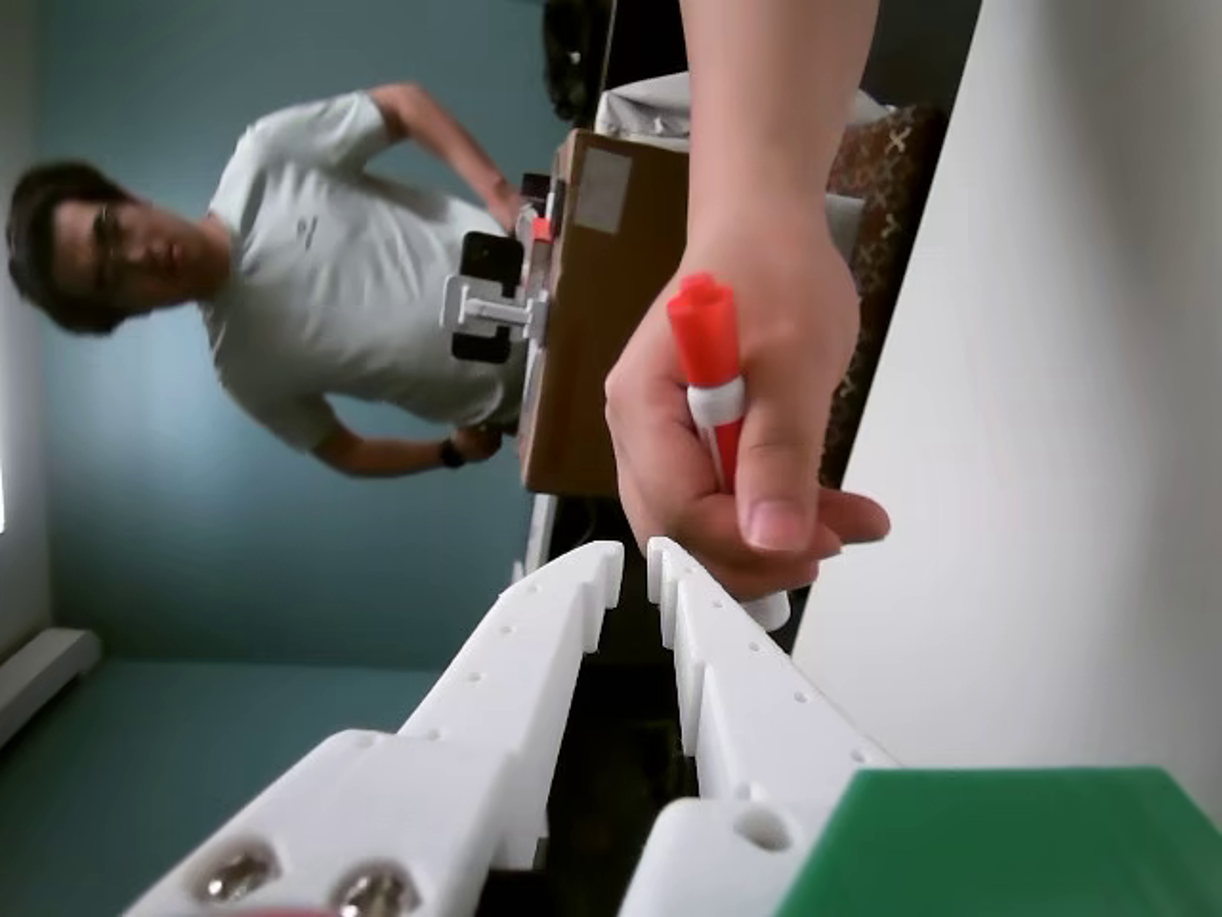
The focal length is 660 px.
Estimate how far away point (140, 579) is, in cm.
372.2
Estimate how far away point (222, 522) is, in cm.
367.8
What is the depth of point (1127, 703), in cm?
28.2
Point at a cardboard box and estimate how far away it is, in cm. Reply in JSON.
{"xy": [617, 253], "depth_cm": 85.4}
